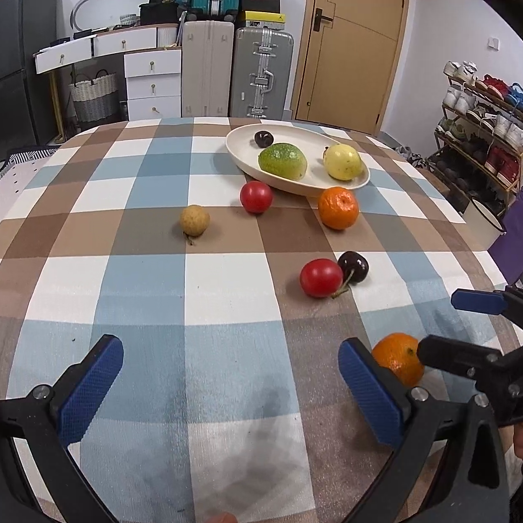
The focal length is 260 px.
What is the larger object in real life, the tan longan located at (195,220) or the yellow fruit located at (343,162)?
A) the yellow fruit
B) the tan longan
A

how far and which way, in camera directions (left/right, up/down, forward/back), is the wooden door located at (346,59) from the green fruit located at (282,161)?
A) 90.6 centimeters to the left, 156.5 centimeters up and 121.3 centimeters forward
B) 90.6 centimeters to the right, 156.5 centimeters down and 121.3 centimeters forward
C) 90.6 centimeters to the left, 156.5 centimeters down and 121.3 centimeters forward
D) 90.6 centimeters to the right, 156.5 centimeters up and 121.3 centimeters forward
D

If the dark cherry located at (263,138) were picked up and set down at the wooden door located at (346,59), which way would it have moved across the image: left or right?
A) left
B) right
B

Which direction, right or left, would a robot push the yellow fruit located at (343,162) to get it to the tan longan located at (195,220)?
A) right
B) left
B

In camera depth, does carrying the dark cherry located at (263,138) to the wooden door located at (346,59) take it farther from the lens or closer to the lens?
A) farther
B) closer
A

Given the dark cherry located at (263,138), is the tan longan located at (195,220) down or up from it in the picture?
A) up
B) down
B

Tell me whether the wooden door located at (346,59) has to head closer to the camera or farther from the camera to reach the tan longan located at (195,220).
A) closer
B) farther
A

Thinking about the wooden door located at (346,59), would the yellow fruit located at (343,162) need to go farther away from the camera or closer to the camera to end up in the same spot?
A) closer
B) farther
B

